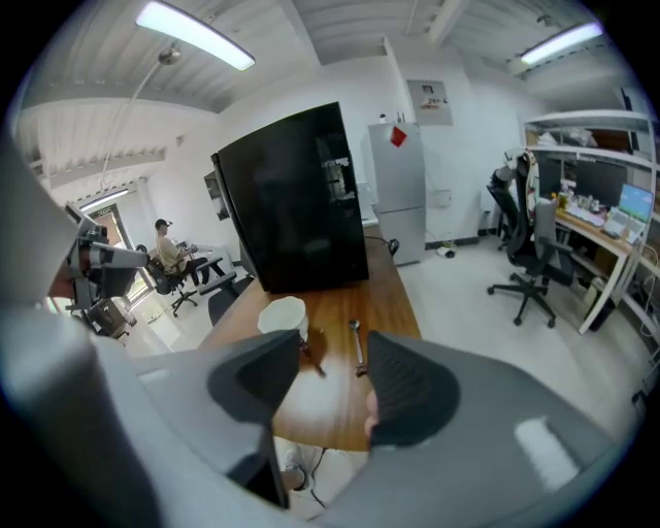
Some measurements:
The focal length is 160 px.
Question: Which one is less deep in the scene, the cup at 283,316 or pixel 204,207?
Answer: It's the cup at 283,316.

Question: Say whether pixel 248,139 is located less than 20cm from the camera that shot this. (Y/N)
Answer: N

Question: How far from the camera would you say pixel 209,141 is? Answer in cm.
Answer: Roughly 175.7cm.

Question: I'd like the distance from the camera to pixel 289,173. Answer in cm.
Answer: It's roughly 33.4cm from the lens.

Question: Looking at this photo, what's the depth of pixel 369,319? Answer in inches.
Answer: 13.6in.

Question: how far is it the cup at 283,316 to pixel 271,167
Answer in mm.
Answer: Best guess: 358mm.

